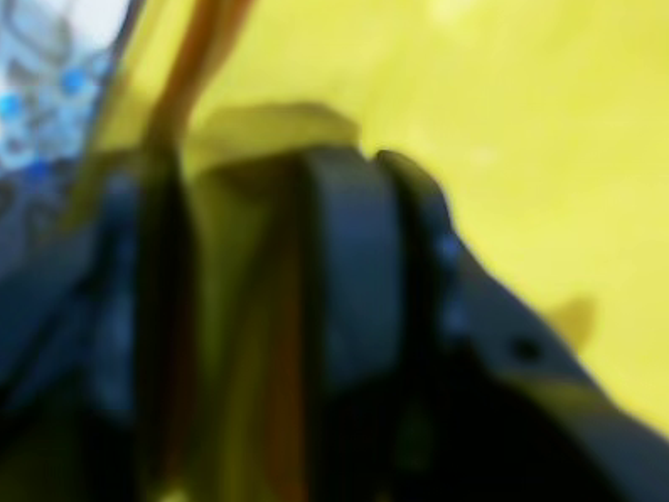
Tell me how far it is between the point at x=285, y=155 and the point at x=198, y=234. Give it in inches.
Answer: 0.6 inches
depth from camera for the point at x=120, y=352
Give it in inches.
Answer: 3.4 inches
Which has the larger depth value, the point at x=563, y=68 or the point at x=198, y=234?
Answer: The point at x=563, y=68
Estimate the distance that separates the point at x=570, y=400 and the point at x=120, y=352. Give it in inches.
Answer: 1.6 inches
Next: the point at x=285, y=155 or the point at x=332, y=337, which is closer to the camera?
Answer: The point at x=332, y=337
Which has the larger distance to the camera, the point at x=570, y=400 or the point at x=597, y=251?
Answer: The point at x=597, y=251
